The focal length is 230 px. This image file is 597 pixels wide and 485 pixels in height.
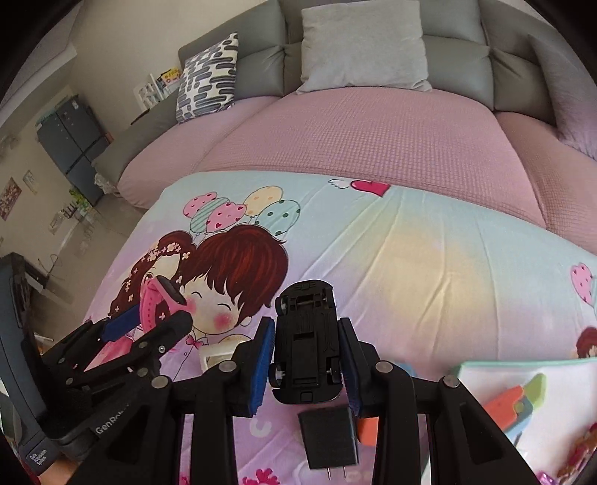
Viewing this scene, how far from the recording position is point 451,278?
0.182 metres

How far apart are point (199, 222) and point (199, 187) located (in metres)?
0.114

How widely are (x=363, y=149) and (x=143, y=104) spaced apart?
193.9cm

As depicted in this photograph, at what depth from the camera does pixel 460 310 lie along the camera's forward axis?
0.165m

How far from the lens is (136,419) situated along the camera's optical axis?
44 mm

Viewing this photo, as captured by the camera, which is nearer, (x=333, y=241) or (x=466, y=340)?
(x=466, y=340)

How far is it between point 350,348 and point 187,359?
206 millimetres

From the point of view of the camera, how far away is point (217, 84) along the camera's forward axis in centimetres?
66.2

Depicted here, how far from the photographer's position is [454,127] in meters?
0.315

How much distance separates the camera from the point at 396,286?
0.642 feet

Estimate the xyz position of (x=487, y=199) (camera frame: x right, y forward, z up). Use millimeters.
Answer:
(256, 232, 89)

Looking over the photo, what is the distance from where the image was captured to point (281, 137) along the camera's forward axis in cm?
42.2

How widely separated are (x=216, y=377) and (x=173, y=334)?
0.083 m

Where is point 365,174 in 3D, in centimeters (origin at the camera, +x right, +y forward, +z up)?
(8.9, 30.3, 12.7)

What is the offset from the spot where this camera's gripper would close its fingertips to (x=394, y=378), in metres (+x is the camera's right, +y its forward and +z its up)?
(0.030, -0.062, -0.003)

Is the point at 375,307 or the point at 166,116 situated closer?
the point at 375,307

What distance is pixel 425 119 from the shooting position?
340 mm

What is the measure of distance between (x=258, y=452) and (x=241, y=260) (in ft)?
0.666

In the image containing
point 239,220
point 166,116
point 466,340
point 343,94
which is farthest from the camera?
point 166,116

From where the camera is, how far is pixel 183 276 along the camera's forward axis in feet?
0.885

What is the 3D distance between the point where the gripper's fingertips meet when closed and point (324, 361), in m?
0.034

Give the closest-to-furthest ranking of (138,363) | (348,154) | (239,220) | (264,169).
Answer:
(138,363)
(239,220)
(348,154)
(264,169)

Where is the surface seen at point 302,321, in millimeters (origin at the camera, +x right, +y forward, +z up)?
(0, 110, -28)

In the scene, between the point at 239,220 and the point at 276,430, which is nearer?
the point at 276,430

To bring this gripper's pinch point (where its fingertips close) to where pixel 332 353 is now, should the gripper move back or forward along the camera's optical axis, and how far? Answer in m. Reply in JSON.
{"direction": "back", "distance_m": 0.031}

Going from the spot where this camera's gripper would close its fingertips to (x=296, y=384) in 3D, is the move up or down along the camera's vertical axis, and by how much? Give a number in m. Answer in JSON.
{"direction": "down", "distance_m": 0.019}

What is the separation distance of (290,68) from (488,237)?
2.943 feet
